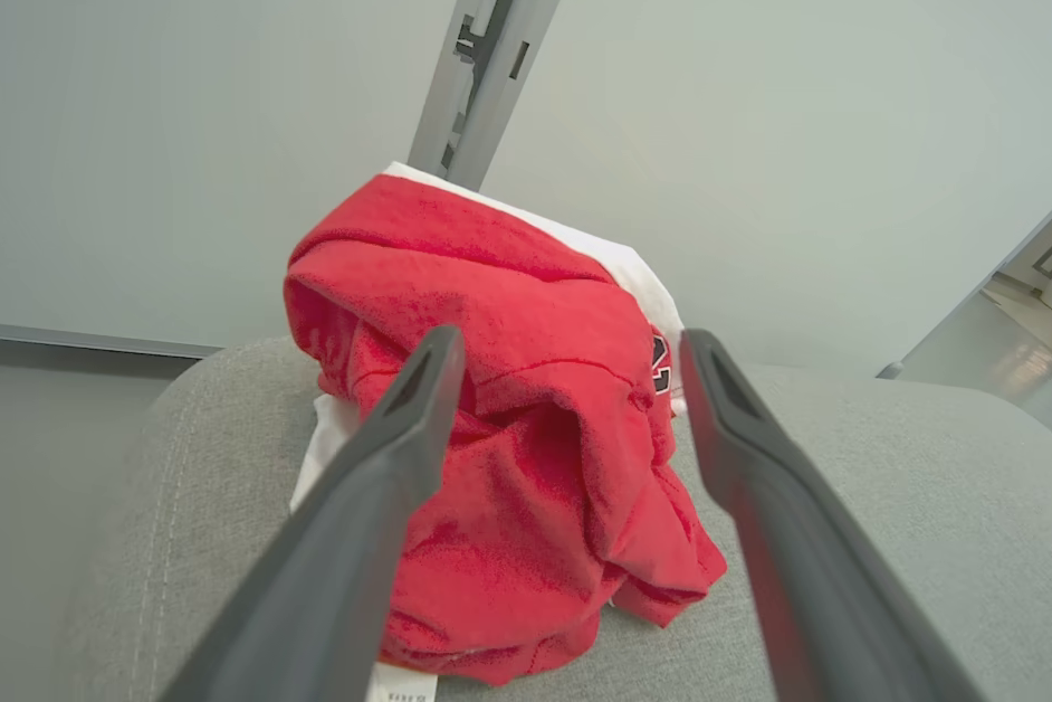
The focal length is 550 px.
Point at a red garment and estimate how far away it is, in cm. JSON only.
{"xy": [557, 530], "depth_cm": 17.1}
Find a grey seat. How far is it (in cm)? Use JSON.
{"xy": [1049, 580], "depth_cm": 42.3}
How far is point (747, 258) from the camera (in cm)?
78.4
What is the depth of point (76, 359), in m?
0.606
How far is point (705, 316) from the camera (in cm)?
83.9
